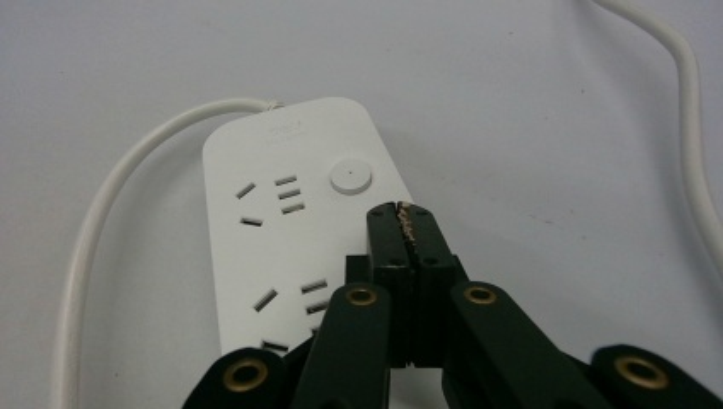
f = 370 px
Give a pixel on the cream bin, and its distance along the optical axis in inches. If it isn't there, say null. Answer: null
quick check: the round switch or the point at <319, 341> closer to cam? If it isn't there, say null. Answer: The point at <319, 341>
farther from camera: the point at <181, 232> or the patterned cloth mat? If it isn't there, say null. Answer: null
